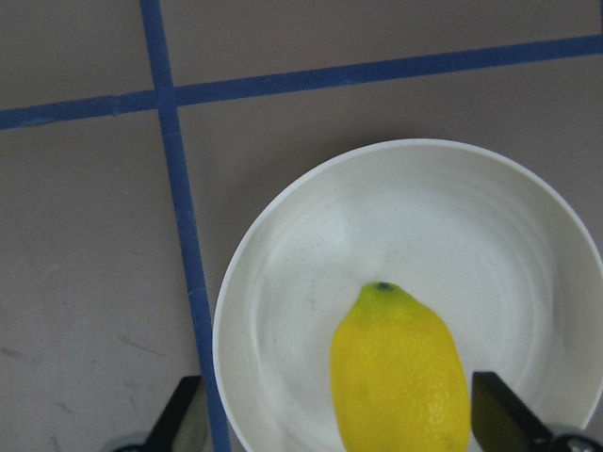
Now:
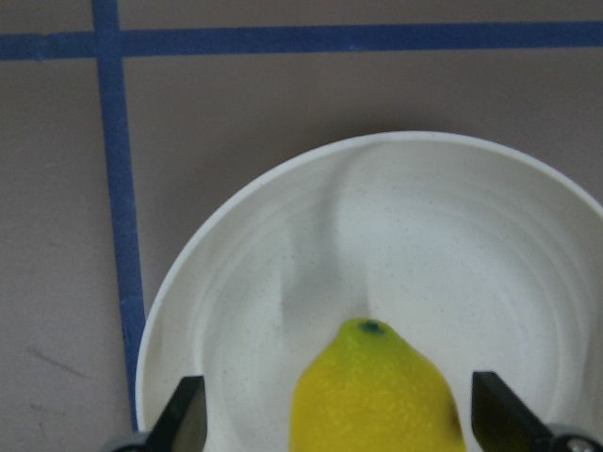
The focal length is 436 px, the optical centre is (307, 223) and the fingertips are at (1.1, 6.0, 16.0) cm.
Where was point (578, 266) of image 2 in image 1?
[537, 230]
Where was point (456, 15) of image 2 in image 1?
[422, 50]
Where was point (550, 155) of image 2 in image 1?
[506, 148]
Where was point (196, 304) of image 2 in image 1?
[250, 287]
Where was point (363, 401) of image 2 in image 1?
[383, 335]
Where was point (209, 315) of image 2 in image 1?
[259, 296]
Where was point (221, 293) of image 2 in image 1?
[267, 278]
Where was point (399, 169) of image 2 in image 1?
[392, 168]
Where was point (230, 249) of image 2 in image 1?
[271, 242]
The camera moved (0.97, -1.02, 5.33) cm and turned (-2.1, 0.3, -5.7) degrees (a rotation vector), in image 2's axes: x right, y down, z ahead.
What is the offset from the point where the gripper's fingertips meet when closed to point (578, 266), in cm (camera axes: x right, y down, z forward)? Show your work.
Same point in image 1: (537, 230)
Lens distortion: small
Without the rotation = (537, 230) rotated by (2.1, -0.3, 5.7) degrees = (533, 237)
Parallax in x = 533 − 578 = -45 px
Pixels from centre = 533 − 307 = 226 px
Depth = (focal length × move right − pixels from centre × move ahead) / parallax = (436 × 0.97 − 226 × 5.33) / (-45) = (422.92 − 1204.58) / (-45) = -781.66 / (-45) = 17.4 cm
Right of the camera = (x − centre x) × depth / focal length = (578 − 307) × 17.4 / 436 = 10.8 cm
Down from the camera = (y − centre y) × depth / focal length = (266 − 223) × 17.4 / 436 = 1.7 cm
From the fingertips = (right, down, depth) − fingertips = (10.8, 1.7, 17.4) − (1.1, 6.0, 16.0) = (9.7, -4.3, 1.4) cm
Between the fingers? no
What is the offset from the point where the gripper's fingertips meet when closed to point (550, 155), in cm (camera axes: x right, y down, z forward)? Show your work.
Same point in image 1: (506, 148)
Lens distortion: small
Without the rotation = (506, 148) rotated by (2.1, -0.3, 5.7) degrees = (512, 152)
Parallax in x = 512 − 550 = -38 px
Pixels from centre = 512 − 307 = 205 px
Depth = (focal length × move right − pixels from centre × move ahead) / parallax = (436 × 0.97 − 205 × 5.33) / (-38) = (422.92 − 1092.65) / (-38) = -669.73 / (-38) = 17.6 cm
Right of the camera = (x − centre x) × depth / focal length = (550 − 307) × 17.6 / 436 = 9.8 cm
Down from the camera = (y − centre y) × depth / focal length = (155 − 223) × 17.6 / 436 = -2.7 cm
From the fingertips = (right, down, depth) − fingertips = (9.8, -2.7, 17.6) − (1.1, 6.0, 16.0) = (8.7, -8.7, 1.6) cm
Between the fingers? no
